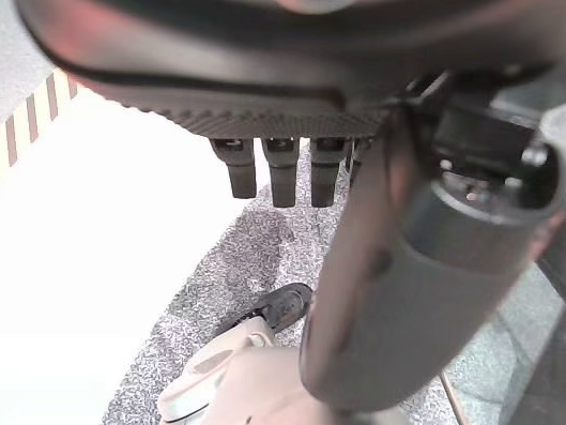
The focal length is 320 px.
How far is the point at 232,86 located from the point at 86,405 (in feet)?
2.129

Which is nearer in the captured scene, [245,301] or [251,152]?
[251,152]

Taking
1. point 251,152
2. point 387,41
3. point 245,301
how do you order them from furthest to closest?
1. point 245,301
2. point 251,152
3. point 387,41

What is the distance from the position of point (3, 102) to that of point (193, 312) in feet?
1.845

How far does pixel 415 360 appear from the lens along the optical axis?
80mm

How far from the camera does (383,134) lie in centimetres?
6.7

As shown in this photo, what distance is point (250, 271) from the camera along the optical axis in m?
0.595

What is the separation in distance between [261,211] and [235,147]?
0.498 meters

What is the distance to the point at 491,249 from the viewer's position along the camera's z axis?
5.3cm

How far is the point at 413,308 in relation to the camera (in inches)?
2.68

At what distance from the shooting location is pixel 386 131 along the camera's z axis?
66 millimetres

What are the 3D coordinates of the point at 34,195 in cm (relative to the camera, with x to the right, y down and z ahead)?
(-45.4, -3.1, 63.4)

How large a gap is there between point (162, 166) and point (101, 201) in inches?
4.90

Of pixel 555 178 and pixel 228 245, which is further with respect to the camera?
pixel 228 245

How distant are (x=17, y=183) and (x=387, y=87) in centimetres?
77.3

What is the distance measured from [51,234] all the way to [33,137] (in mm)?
202

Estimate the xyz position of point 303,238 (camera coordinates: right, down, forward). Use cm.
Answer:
(3.9, 5.0, 61.4)

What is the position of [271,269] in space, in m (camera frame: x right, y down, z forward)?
(-0.021, 0.105, 0.597)

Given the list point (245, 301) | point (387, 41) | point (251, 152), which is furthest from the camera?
point (245, 301)

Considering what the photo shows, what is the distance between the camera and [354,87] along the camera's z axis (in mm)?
60

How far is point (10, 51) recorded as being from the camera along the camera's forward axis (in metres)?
0.709

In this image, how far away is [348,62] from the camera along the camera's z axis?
0.182ft

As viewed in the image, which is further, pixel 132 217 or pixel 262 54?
pixel 132 217
